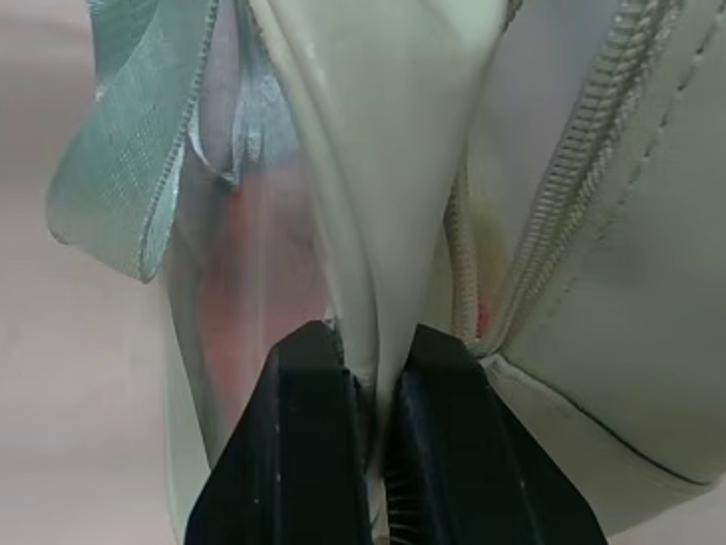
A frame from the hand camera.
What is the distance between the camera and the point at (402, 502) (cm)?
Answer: 7.4 cm
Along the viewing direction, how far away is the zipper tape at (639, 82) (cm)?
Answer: 7.5 cm
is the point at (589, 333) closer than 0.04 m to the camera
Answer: no
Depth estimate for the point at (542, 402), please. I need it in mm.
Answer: 101 mm
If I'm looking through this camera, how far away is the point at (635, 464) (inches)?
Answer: 4.2 in
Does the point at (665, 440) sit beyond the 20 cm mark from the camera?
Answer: no
